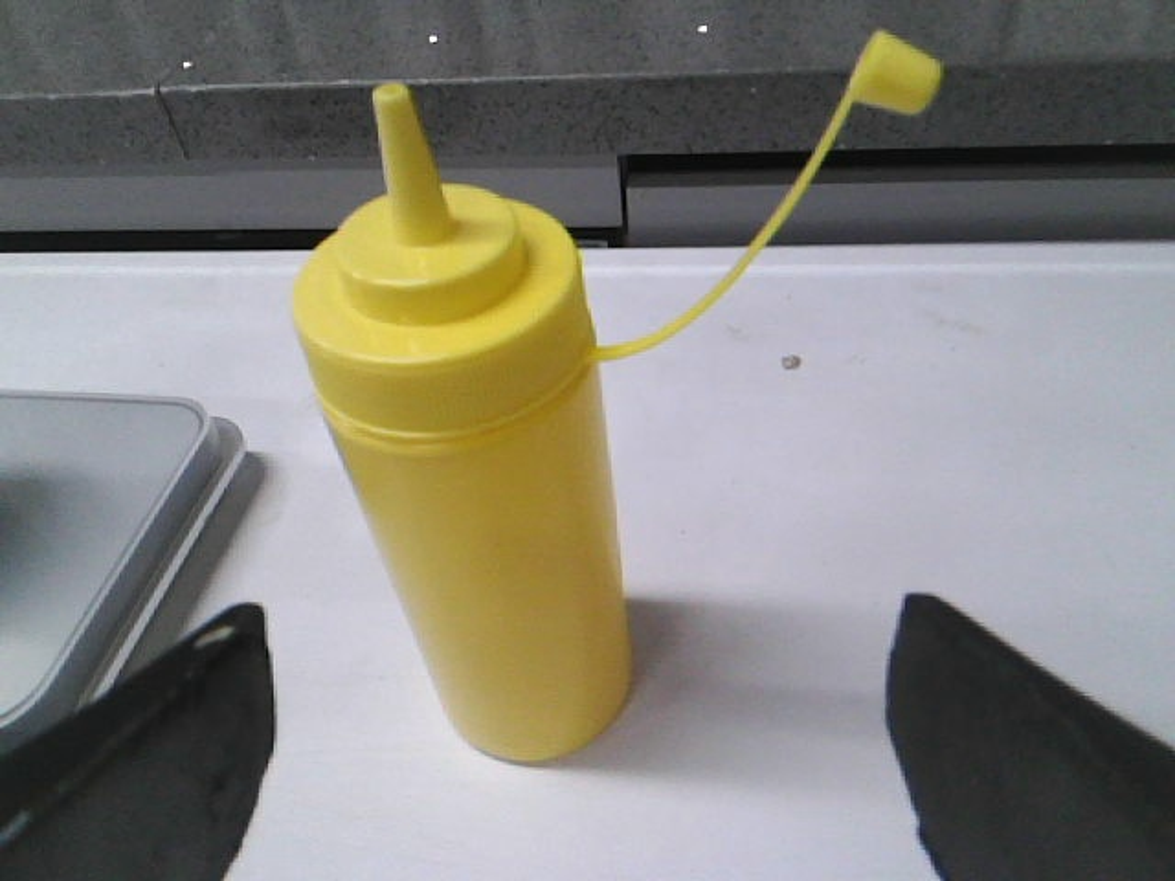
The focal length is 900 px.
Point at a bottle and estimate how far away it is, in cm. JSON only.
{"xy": [443, 316], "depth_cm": 17.4}
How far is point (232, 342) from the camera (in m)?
0.453
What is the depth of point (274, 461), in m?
0.388
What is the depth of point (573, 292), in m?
0.184
